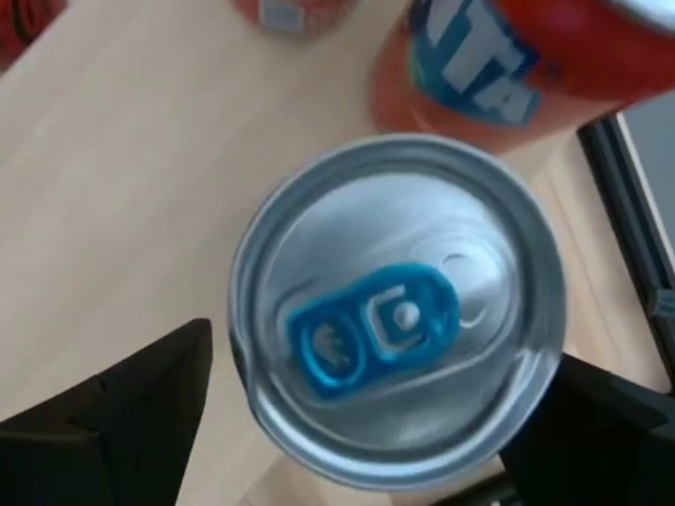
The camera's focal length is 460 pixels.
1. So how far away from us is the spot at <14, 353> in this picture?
Around 0.180 meters.
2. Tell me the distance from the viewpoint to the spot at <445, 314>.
Roughly 0.070 meters.
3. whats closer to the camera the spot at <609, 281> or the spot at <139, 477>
Should be the spot at <139, 477>.
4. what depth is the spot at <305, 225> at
0.076 meters.
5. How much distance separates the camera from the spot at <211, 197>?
About 0.191 meters from the camera.
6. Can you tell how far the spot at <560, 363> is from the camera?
Approximately 0.081 meters.
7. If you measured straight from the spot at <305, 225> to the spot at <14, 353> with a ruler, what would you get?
About 0.174 meters apart.
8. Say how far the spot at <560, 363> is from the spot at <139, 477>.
Looks like 0.071 meters.
